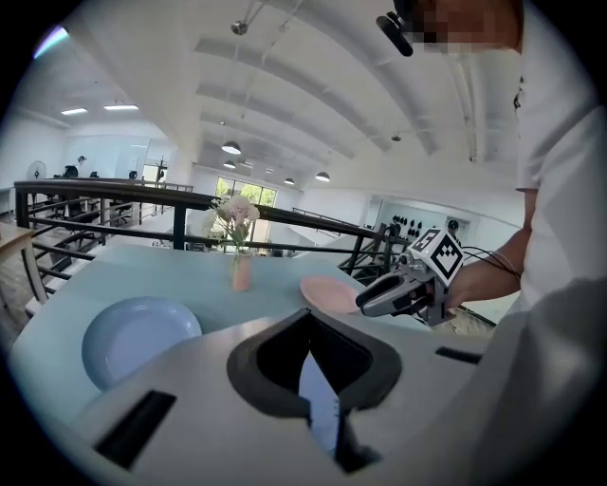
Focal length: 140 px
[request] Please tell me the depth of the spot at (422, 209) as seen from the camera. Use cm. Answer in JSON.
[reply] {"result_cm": 443}
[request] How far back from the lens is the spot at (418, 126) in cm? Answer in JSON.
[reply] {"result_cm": 222}
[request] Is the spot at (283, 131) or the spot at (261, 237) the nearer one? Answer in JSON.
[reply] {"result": "spot at (283, 131)"}
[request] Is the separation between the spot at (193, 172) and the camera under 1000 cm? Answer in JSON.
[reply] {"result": true}
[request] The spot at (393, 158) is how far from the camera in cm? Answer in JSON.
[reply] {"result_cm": 380}
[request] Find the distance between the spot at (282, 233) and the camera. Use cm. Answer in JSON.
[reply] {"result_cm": 692}
